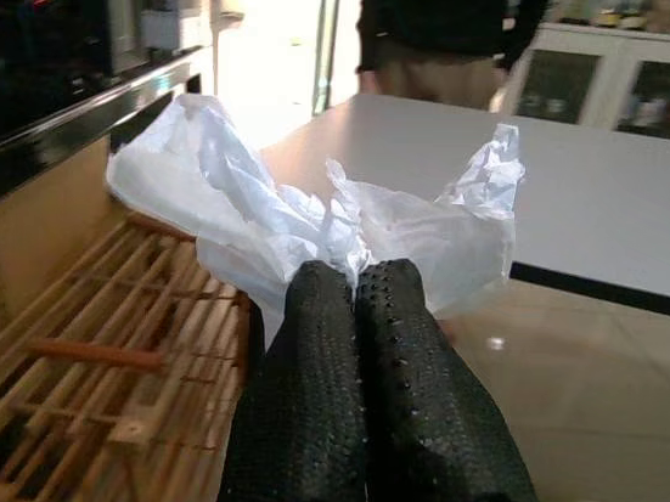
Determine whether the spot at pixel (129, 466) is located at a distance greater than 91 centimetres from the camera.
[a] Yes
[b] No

b

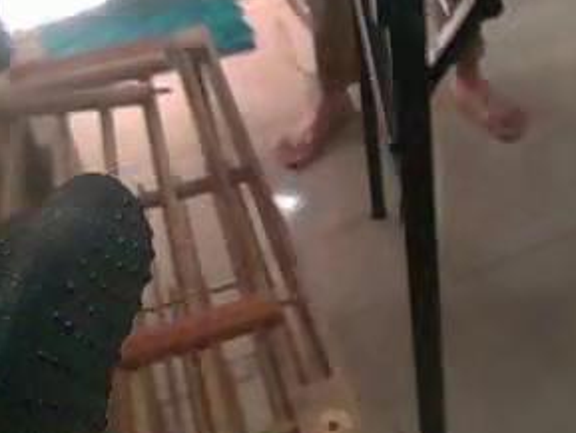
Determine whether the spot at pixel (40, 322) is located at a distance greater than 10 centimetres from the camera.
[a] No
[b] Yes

a

